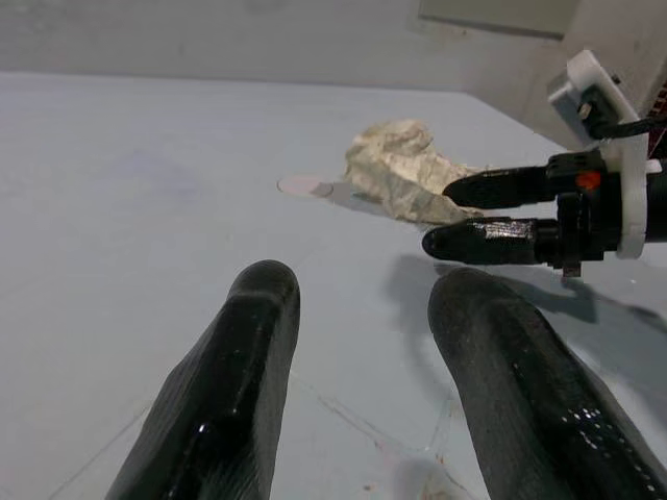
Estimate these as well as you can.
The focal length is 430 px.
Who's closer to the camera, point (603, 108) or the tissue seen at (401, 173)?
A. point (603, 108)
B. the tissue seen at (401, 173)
A. point (603, 108)
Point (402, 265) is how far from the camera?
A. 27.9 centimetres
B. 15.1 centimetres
A. 27.9 centimetres
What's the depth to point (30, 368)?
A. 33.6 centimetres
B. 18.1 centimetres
B. 18.1 centimetres
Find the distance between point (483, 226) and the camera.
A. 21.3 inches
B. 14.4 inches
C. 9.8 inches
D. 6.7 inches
C. 9.8 inches
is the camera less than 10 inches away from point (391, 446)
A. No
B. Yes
B. Yes
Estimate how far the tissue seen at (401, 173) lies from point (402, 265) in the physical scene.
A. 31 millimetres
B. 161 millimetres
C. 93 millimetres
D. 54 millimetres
C. 93 millimetres
